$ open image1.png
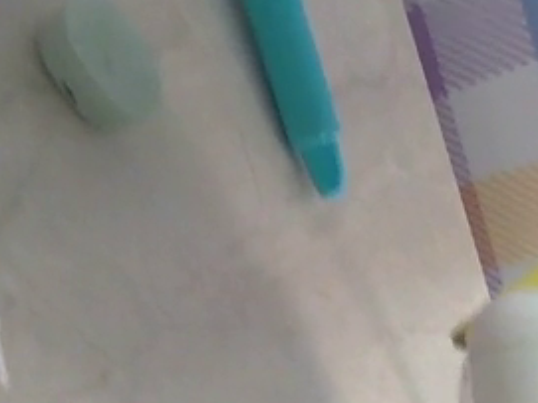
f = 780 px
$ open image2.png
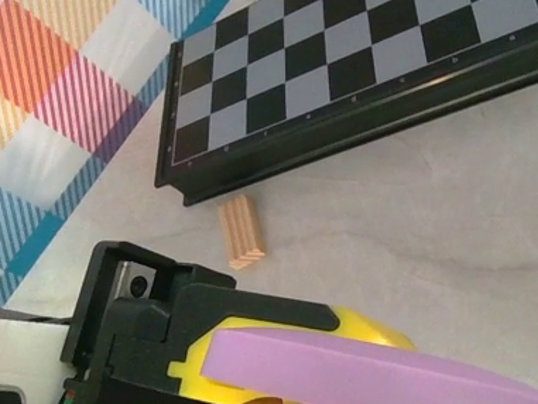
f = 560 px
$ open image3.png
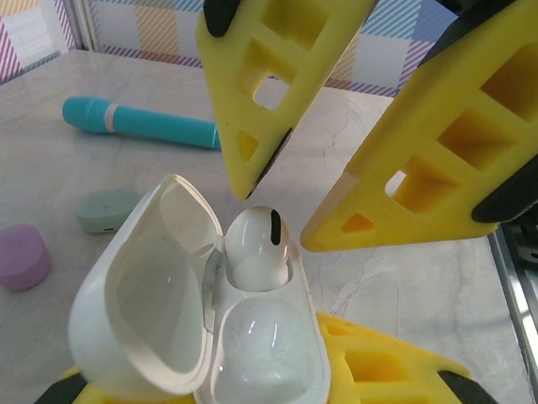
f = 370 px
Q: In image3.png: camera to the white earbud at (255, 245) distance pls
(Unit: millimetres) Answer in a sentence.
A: It's about 87 mm away.
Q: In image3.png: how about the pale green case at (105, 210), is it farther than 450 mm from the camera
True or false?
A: false
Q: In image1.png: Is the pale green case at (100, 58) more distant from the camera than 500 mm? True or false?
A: false
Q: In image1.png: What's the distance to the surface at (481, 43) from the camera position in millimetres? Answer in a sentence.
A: Its depth is about 745 mm.
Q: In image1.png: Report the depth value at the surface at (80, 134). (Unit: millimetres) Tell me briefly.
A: Looks like 355 mm.
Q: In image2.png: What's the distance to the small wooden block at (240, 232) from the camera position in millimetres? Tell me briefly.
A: Around 463 mm.
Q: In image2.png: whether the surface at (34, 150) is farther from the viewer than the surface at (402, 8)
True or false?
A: true
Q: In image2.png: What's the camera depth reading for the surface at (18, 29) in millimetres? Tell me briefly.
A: Estimated at 590 mm.
